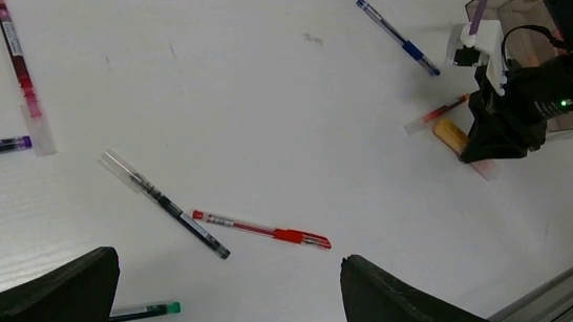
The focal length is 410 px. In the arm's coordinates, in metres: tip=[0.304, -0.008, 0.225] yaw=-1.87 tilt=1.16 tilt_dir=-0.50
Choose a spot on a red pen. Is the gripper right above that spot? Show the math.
Red pen: pixel (289, 236)
Spot straight below the gripper: (129, 290)
Offset right in the image ≈ 0.151 m
Offset up in the image ≈ 0.056 m
Image right, in the arm's axes = (cos(yaw), sin(yaw)) = (cos(-1.87), sin(-1.87)) = (-0.295, -0.956)
Image up, in the arm's axes = (-sin(yaw), cos(yaw)) = (0.956, -0.295)
Move = offset right * image right + offset up * image up = 0.151 * (-0.295, -0.956) + 0.056 * (0.956, -0.295) = (0.009, -0.161) m
Goal = tip + move = (0.304, -0.008) + (0.009, -0.161) = (0.313, -0.169) m
Length of the move = sqrt(0.009^2 + (-0.161)^2) = 0.161 m
Lined up (within 0.02 m)? 0.161 >= 0.02, so no
